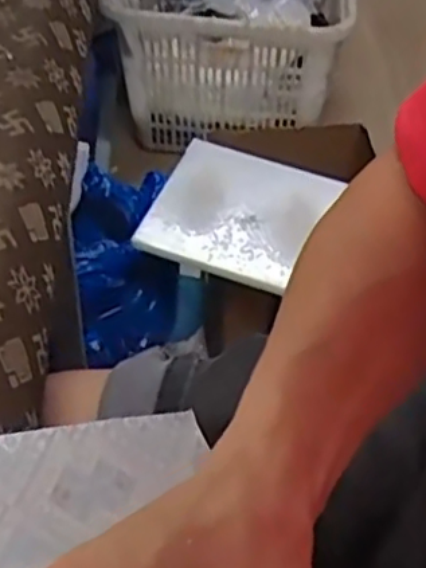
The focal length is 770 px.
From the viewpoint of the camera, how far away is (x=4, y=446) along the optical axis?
345 mm

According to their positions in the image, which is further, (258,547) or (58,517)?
(58,517)

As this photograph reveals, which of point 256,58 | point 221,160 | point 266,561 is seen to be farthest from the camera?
point 256,58

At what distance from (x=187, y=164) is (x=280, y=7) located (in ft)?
2.939

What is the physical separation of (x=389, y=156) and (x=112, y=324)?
711mm

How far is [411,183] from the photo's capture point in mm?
368

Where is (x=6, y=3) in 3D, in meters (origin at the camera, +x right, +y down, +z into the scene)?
(-0.150, -0.205, 0.567)

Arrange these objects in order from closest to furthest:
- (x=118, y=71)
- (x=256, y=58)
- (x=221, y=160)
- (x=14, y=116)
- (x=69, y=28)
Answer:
(x=14, y=116)
(x=69, y=28)
(x=221, y=160)
(x=256, y=58)
(x=118, y=71)

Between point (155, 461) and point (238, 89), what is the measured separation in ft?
3.810

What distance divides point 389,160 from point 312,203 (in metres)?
0.609

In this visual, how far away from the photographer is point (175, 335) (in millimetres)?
1146

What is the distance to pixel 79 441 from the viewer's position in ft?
1.196

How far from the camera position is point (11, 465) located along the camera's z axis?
1.120 feet

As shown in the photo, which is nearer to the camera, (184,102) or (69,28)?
(69,28)

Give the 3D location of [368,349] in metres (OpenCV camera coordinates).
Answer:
(0.066, 0.028, 0.322)

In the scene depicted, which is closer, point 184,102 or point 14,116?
point 14,116

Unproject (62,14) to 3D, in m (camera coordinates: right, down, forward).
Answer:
(-0.113, -0.204, 0.585)

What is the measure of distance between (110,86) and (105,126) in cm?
8.0

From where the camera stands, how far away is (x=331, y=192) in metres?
1.003

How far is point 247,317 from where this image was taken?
1.007 meters

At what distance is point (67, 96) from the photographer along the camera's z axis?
0.532 metres

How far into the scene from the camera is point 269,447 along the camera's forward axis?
261 millimetres

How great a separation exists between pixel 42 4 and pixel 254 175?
47.7 cm
